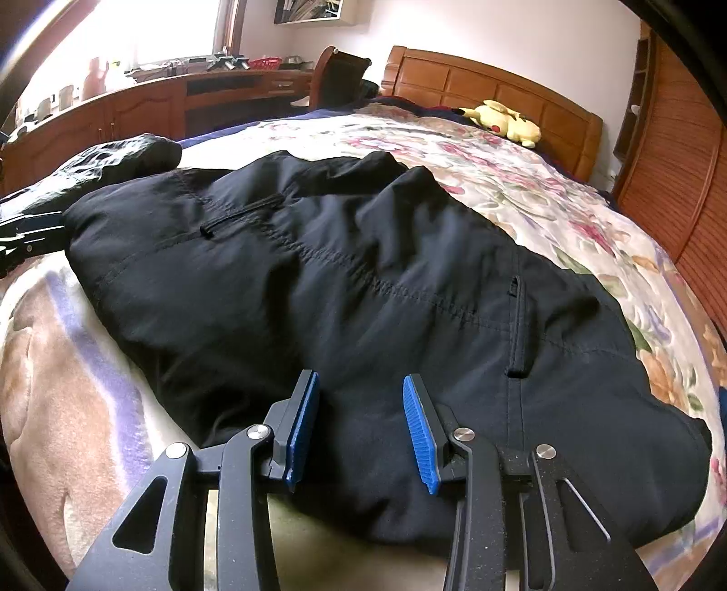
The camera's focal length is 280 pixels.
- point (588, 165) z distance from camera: 1073 mm
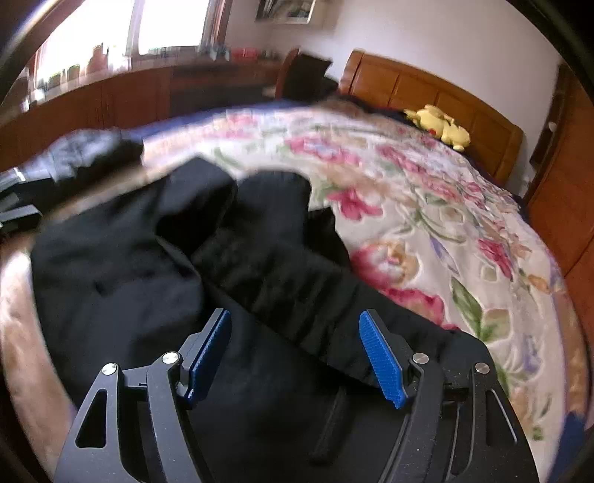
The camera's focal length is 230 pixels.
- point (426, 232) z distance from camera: 415 mm
